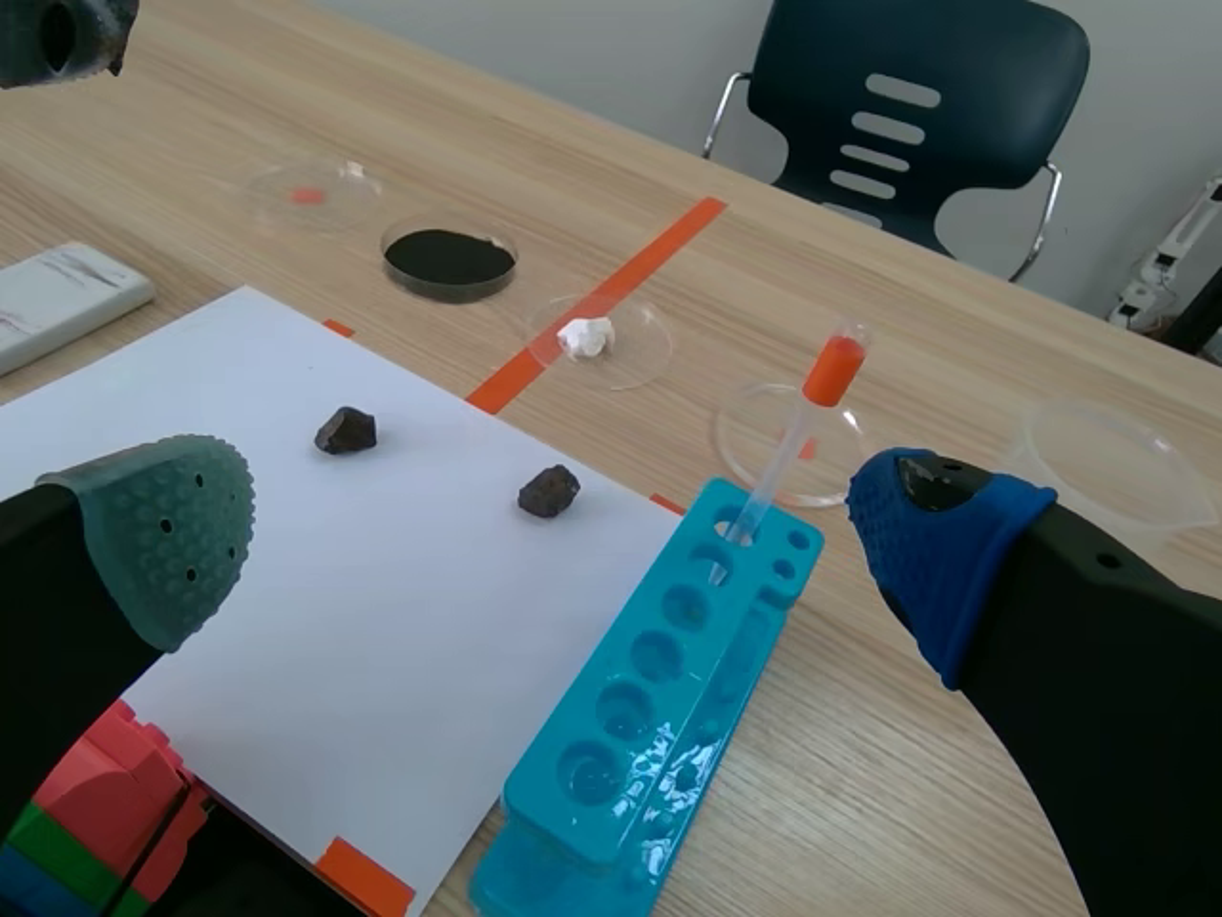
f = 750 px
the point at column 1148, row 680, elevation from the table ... 232 mm
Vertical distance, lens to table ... 286 mm
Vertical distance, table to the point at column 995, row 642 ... 214 mm
